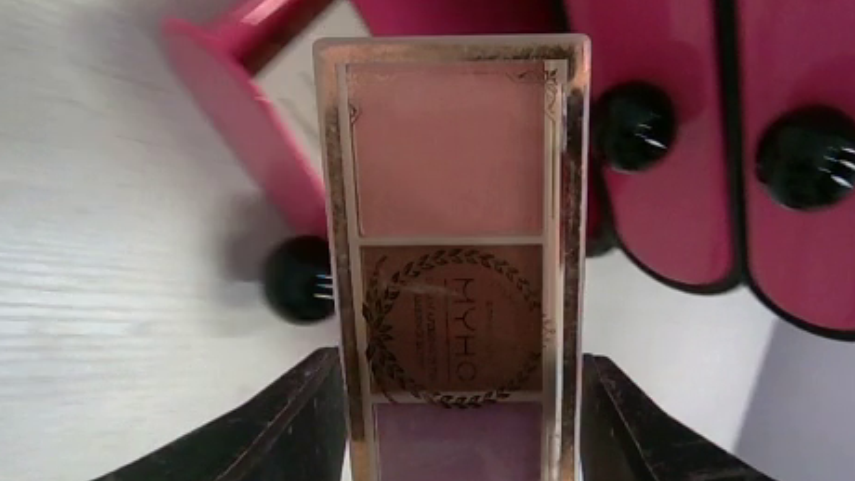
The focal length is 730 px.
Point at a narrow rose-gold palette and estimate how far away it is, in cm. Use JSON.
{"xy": [452, 134], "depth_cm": 12.5}
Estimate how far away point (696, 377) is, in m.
0.65
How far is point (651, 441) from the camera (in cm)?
9.5
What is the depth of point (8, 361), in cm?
20.1
